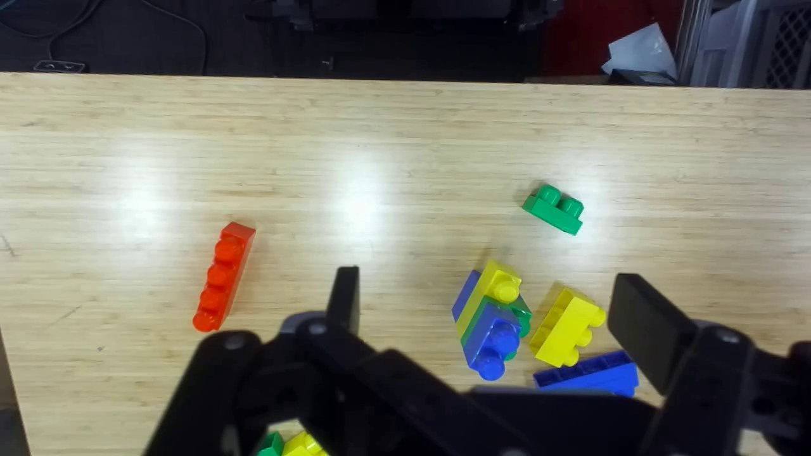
1. What is the depth value of the yellow block at 566,330?
A) 38.0 cm
B) 89.2 cm
C) 58.2 cm
C
2. Check the length of the yellow block at 566,330.
A) 9.8 cm
B) 4.7 cm
C) 6.8 cm
D) 14.0 cm
A
3. What depth does the camera see the green block at 552,212 at?
A) 81.8 cm
B) 53.5 cm
C) 125.0 cm
B
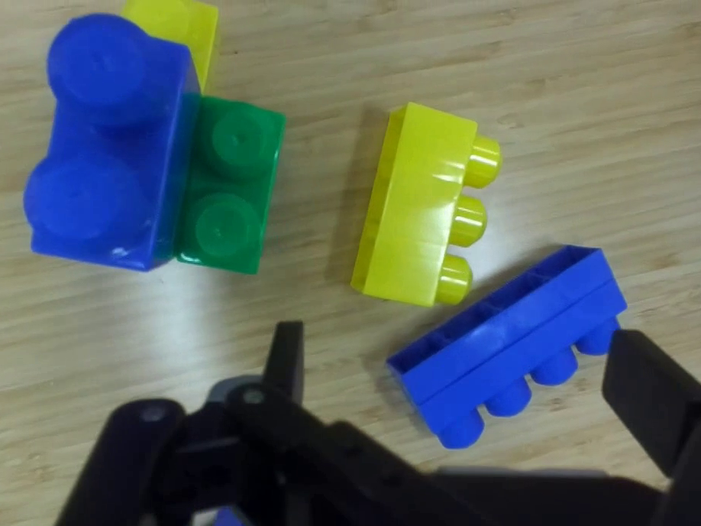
4. What is the depth value of the green block at 234,183?
A) 14.3 cm
B) 20.5 cm
C) 29.4 cm
B
5. Check the length of the long blue block at 514,351.
A) 12.2 cm
B) 6.9 cm
C) 21.5 cm
A
6. What depth does the camera see the top blue block at 107,146 at?
A) 9.4 cm
B) 15.4 cm
B
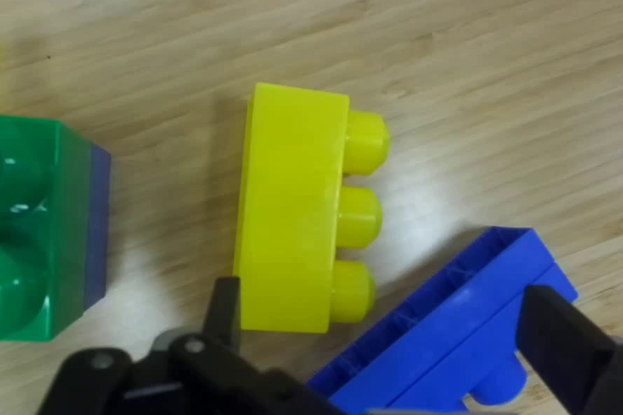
7. What is the depth value of the yellow block at 292,213?
A) 8.7 cm
B) 19.0 cm
B
8. What depth does the camera see the long blue block at 439,326 at?
A) 39.9 cm
B) 80.6 cm
C) 9.8 cm
D) 19.8 cm
D
